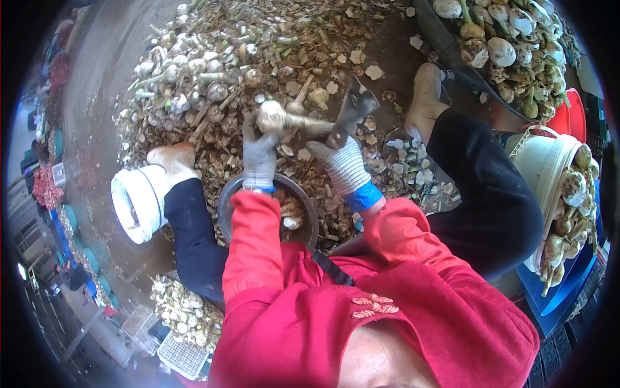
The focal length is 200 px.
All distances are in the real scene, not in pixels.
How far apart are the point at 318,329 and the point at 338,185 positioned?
0.219 meters

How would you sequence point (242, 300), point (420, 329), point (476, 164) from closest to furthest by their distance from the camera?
point (420, 329), point (242, 300), point (476, 164)

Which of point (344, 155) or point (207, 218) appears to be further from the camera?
point (207, 218)

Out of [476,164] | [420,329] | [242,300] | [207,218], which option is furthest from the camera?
[207,218]

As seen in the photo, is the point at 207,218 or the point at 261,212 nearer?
the point at 261,212

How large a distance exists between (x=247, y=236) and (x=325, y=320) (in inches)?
7.82

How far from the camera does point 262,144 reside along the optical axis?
1.100 feet

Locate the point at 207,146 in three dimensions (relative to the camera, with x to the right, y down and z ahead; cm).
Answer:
(-36.9, -16.0, 62.5)

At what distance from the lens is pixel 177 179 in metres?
0.554

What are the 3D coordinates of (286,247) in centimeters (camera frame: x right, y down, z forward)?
(-6.5, 14.0, 49.2)

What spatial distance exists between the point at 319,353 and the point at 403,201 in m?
0.249

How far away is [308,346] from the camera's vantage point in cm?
16.0

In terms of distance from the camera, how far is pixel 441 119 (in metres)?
0.345

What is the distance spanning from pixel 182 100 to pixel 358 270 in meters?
0.578

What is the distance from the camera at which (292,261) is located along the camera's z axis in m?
0.416

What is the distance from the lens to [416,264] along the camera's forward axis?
0.210 meters

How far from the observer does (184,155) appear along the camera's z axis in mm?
574

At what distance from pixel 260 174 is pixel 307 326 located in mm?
268

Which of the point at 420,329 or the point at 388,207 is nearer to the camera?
the point at 420,329

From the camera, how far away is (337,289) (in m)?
0.249

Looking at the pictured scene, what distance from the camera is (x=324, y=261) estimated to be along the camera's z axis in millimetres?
364

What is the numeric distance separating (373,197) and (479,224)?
18.8cm

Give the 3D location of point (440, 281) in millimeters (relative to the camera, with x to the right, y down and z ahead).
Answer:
(136, 95, 162)
